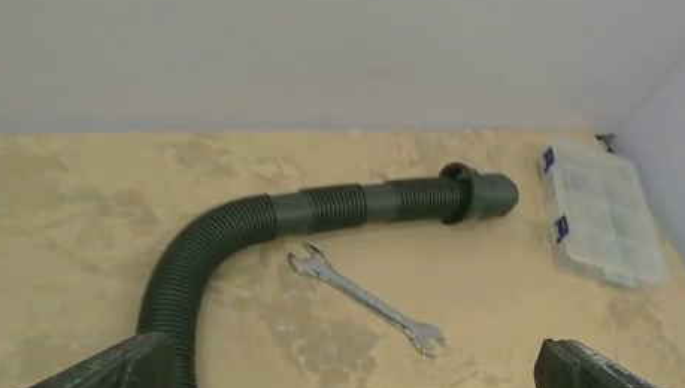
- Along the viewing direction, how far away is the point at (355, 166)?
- Depth: 74.1 cm.
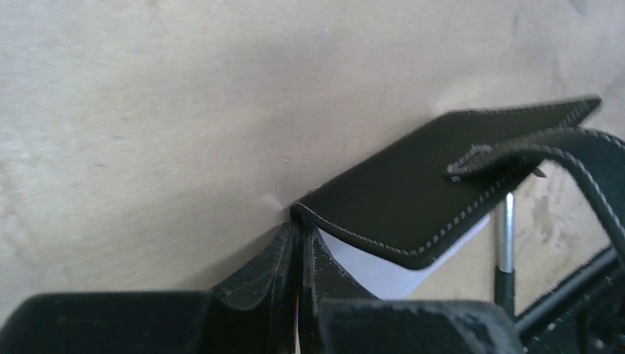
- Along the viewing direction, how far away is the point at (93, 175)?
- Depth: 11.2 cm.
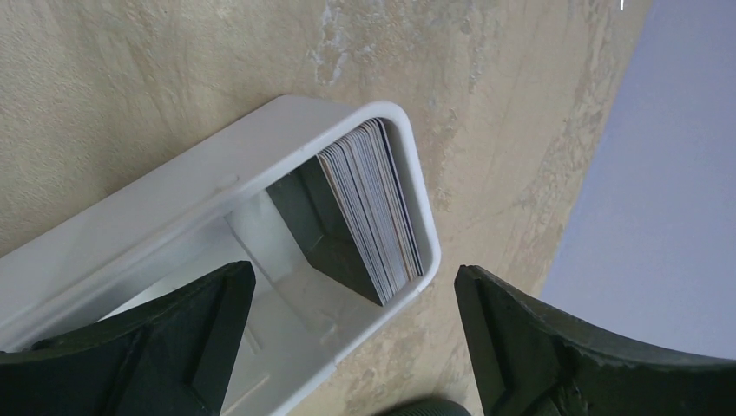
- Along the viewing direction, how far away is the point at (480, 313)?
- Depth: 12.0 cm.
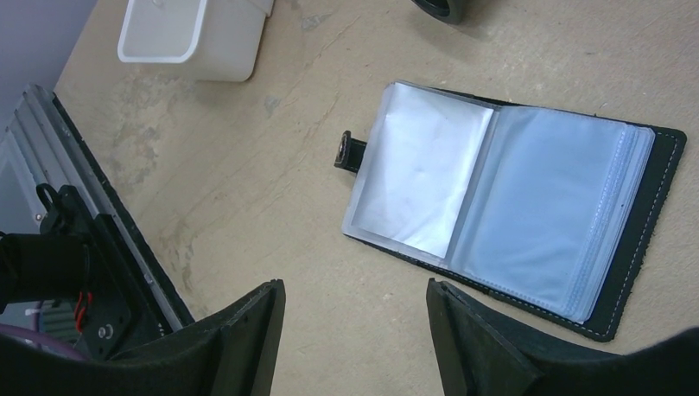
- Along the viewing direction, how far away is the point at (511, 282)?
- Depth: 18.7 cm.
